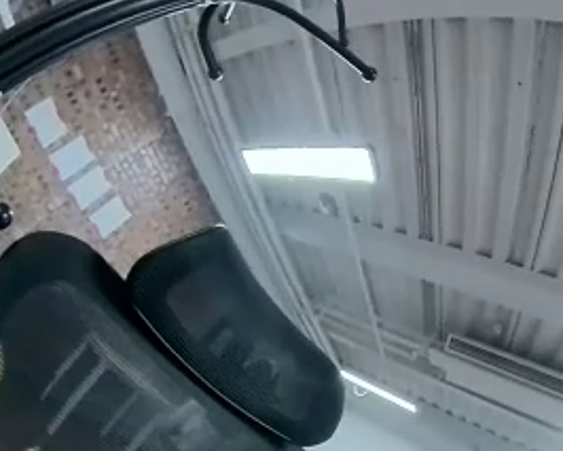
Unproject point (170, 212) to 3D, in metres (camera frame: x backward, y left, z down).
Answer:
(-3.278, 1.061, -0.144)

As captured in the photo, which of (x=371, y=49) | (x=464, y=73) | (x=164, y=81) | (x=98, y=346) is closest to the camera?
(x=98, y=346)

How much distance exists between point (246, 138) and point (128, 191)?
1.145 metres

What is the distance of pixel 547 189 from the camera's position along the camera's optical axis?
5.010 feet

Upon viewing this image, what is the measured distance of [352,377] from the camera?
4.028 m

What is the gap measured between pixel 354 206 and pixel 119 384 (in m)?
2.582

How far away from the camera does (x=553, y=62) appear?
1256mm

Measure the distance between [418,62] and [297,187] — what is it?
162.3 cm

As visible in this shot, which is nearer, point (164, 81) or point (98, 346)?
point (98, 346)

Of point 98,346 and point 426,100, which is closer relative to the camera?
point 98,346

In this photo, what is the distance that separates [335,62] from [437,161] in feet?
3.191

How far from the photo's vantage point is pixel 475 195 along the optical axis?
192.7cm

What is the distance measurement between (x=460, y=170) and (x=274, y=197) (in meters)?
2.022

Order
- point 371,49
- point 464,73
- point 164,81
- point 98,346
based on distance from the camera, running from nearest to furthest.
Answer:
point 98,346
point 464,73
point 371,49
point 164,81

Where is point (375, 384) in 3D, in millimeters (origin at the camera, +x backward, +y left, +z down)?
(-3855, -1201, 2143)

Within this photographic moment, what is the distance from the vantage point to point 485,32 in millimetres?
1468

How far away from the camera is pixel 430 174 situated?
6.978 feet

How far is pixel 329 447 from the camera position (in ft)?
11.269

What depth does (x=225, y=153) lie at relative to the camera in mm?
3188

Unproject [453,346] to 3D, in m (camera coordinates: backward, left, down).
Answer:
(-2.459, -1.537, 1.058)

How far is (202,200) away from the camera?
11.751ft

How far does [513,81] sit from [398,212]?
1.285 metres
